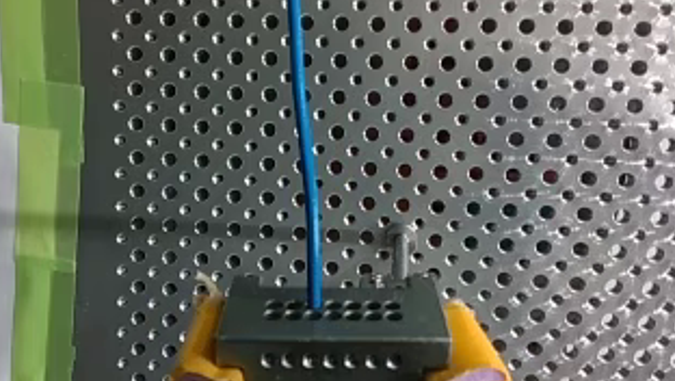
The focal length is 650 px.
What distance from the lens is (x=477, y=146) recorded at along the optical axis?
1.211 feet

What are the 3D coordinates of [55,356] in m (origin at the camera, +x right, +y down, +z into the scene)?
(-0.181, 0.106, 0.410)

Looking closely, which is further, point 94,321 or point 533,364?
point 94,321

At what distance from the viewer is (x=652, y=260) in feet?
1.201

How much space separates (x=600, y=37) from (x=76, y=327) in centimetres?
35.2

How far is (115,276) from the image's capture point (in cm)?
40.0

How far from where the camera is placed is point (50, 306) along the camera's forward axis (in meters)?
0.407

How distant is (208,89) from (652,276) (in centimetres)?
27.3

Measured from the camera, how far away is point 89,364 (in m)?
0.408

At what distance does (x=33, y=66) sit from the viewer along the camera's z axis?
0.390 metres

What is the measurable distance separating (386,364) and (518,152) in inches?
10.97

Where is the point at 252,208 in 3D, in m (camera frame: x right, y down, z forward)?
(-0.051, 0.011, 0.386)

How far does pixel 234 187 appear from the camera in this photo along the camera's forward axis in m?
0.386

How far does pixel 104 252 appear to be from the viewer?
1.308 ft

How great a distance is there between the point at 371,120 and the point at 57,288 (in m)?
0.222

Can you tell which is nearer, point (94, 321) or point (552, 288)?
point (552, 288)

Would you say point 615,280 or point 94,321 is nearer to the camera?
point 615,280
